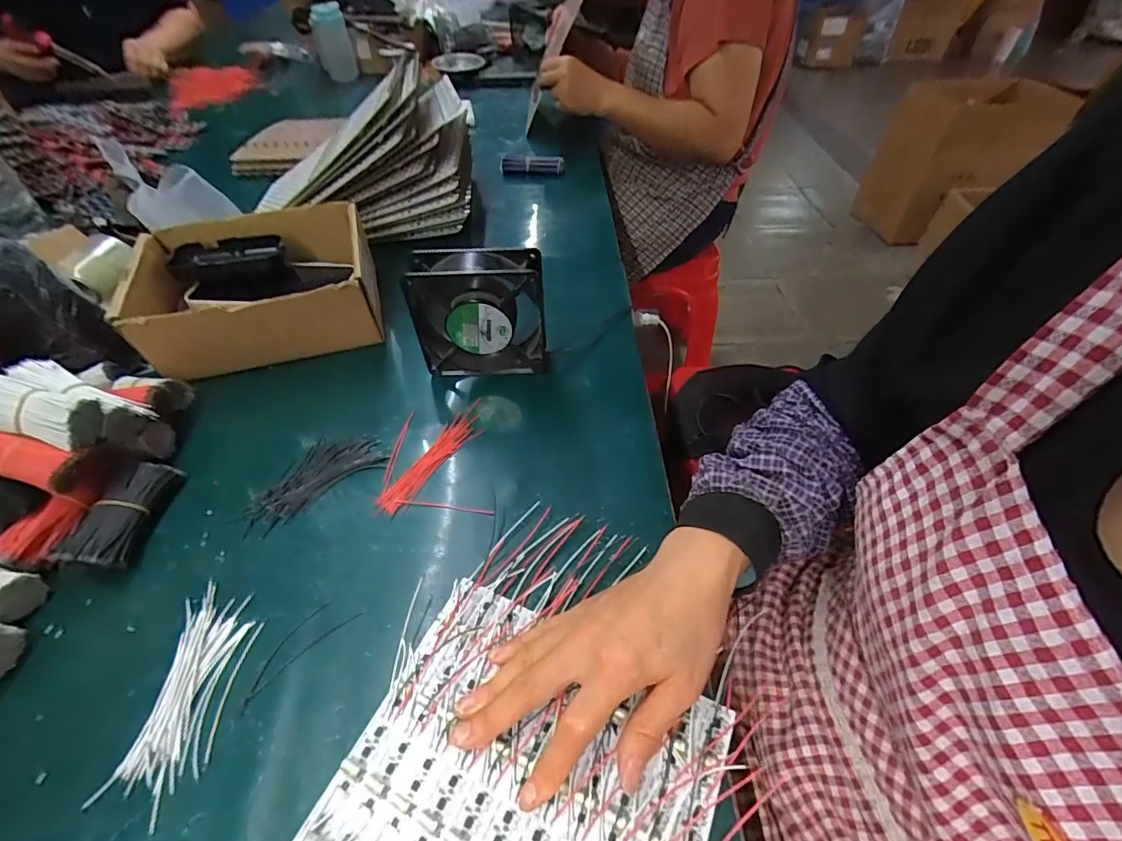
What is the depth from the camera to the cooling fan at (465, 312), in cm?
47.0
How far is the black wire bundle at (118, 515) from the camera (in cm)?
38.1
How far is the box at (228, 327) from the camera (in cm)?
54.0
